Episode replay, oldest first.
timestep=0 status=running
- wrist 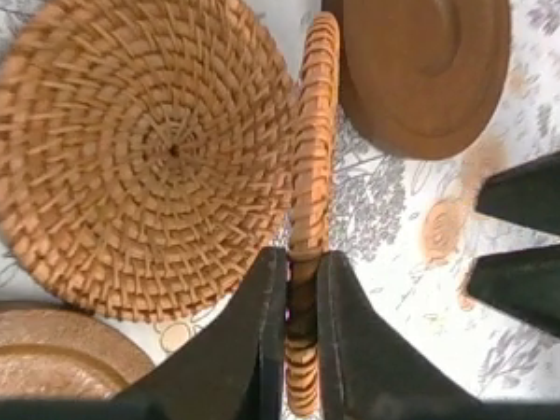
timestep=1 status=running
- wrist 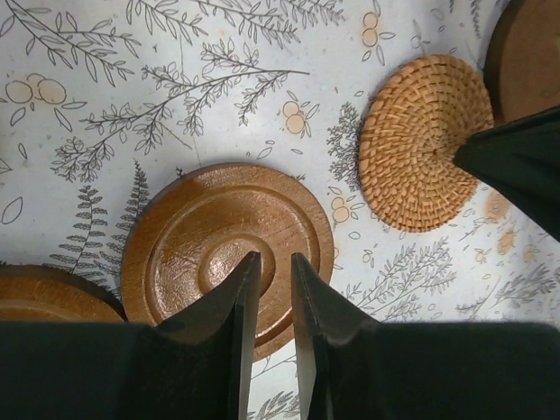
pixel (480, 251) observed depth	27 centimetres
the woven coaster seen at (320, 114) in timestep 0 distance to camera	14 centimetres
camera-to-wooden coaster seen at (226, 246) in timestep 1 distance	17 centimetres
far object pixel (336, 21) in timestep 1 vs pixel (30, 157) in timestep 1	pixel (336, 21) in timestep 1
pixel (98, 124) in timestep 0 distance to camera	20 centimetres
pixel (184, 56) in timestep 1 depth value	15 centimetres
